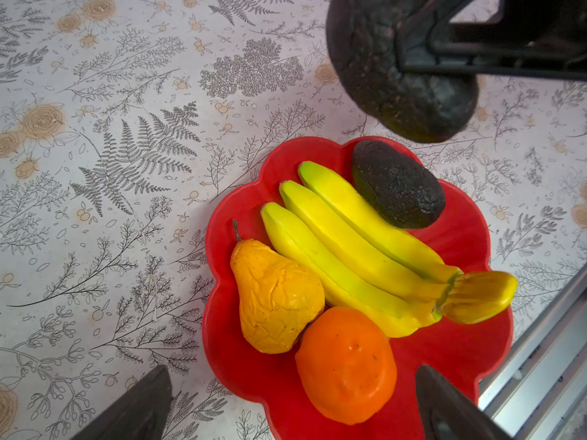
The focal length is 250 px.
<question>The avocado at pixel (401, 189) — real length, in centimetres? Use a full sentence.</question>
<answer>The object referred to as the avocado at pixel (401, 189) is roughly 9 cm long.</answer>
<question>At what distance from the camera does the red scalloped fruit bowl at pixel (461, 350) appear, in centimetres? Use a full sentence.</question>
<answer>Measured from the camera, the red scalloped fruit bowl at pixel (461, 350) is 20 cm away.</answer>
<question>Of the avocado at pixel (401, 189) and the orange at pixel (344, 356), which lies nearer to the camera? Use a full sentence.</question>
<answer>Of the avocado at pixel (401, 189) and the orange at pixel (344, 356), the camera is closer to the orange.</answer>
<question>Next, the distance between the avocado at pixel (401, 189) and the red scalloped fruit bowl at pixel (461, 350). Answer in centimetres. Reply in plain English.</question>
<answer>Straight-line distance, the avocado at pixel (401, 189) to the red scalloped fruit bowl at pixel (461, 350): 13 cm.</answer>
